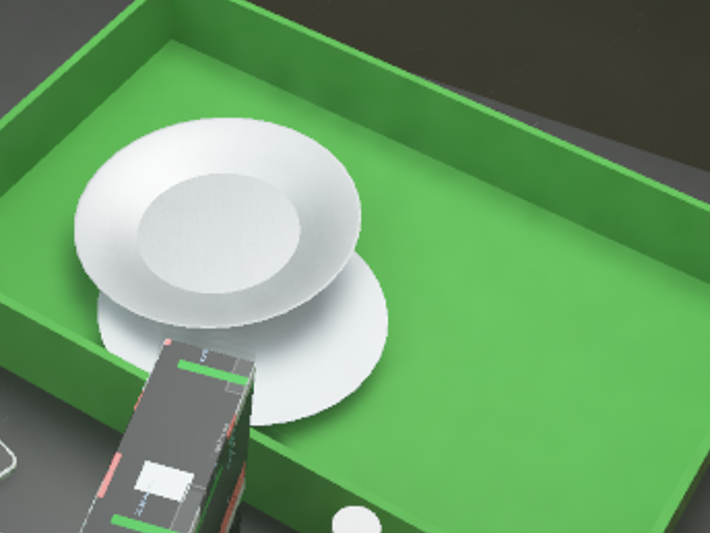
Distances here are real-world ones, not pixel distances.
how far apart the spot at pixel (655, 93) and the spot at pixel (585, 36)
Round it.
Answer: 0.1 m.
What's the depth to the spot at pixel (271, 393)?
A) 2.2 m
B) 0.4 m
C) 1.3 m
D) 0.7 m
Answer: C)
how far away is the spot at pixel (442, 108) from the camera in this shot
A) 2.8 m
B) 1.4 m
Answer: B)
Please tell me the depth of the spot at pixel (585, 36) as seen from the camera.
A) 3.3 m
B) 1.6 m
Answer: B)
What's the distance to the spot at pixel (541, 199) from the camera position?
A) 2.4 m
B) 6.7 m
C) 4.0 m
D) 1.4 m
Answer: D)
